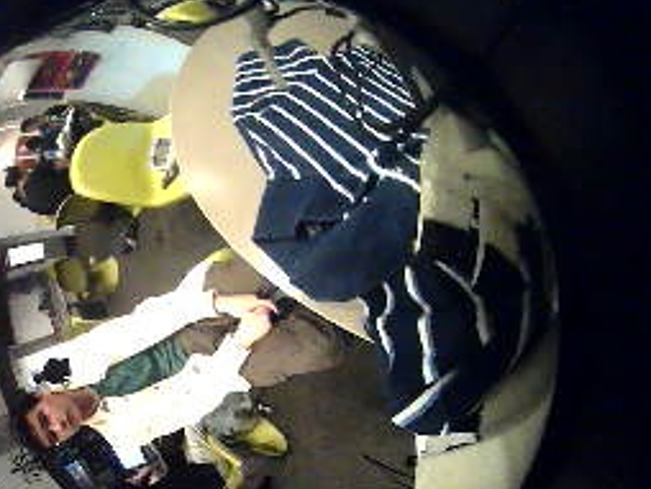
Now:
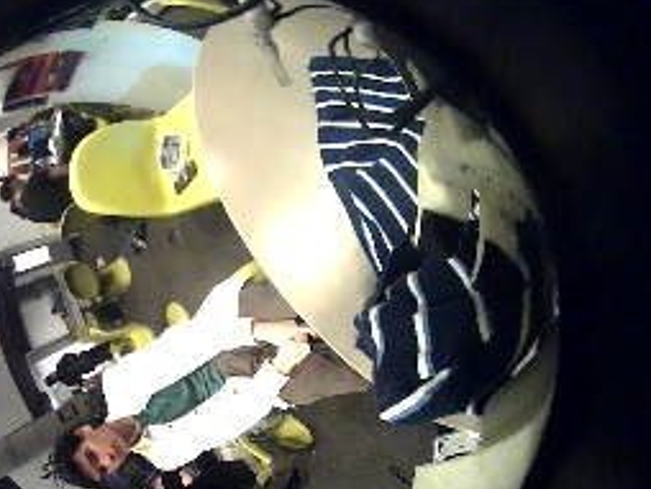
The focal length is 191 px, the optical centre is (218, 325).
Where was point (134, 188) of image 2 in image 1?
[127, 181]
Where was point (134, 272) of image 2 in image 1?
[122, 271]
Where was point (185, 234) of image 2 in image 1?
[173, 235]
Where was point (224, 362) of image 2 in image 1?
[188, 338]
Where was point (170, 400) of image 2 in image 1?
[130, 374]
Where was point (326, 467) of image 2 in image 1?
[301, 474]
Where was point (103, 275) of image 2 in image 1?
[93, 273]
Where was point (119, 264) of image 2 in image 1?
[109, 264]
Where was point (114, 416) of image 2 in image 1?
[73, 385]
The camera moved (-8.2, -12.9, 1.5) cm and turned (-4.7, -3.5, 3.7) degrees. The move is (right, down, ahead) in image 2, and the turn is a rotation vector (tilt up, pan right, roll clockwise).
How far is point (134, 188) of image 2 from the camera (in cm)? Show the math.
Match in image 1: (127, 181)
Lens distortion: too large to triangulate
Depth: about 65.7 cm
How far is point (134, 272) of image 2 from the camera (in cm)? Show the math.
Match in image 1: (122, 271)
Lens distortion: too large to triangulate
Depth: about 223.0 cm
